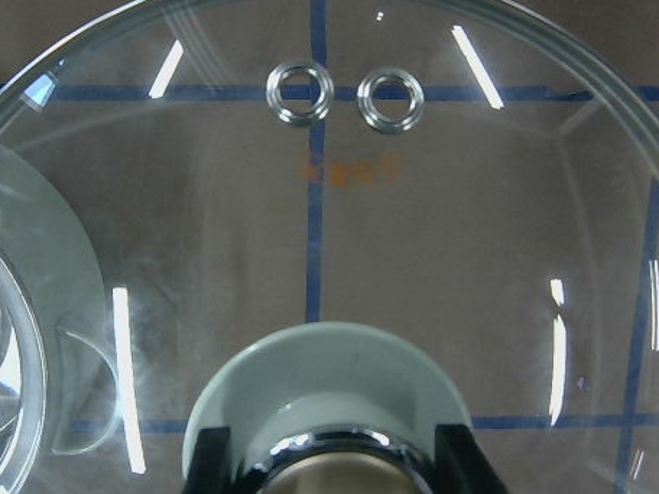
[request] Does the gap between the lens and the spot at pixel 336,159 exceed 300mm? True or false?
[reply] True
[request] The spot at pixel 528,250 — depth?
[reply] Relative to the camera, the spot at pixel 528,250 sits at a depth of 435mm.
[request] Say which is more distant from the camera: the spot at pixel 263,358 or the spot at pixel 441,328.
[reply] Checking the spot at pixel 263,358 against the spot at pixel 441,328, the farther from the camera turns out to be the spot at pixel 441,328.
